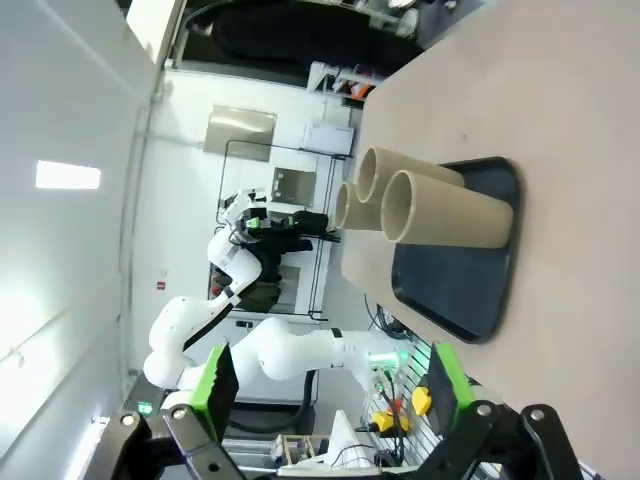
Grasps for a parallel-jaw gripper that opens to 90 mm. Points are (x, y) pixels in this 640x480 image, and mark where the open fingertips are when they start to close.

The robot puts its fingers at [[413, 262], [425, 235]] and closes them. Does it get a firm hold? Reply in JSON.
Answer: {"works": false, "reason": "finger_hits_object"}

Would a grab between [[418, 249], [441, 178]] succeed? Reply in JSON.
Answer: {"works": true}

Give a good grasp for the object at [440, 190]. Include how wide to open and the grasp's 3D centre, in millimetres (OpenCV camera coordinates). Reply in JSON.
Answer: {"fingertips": [[419, 249], [429, 173]], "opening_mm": 90, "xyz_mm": [120, -45, 410]}

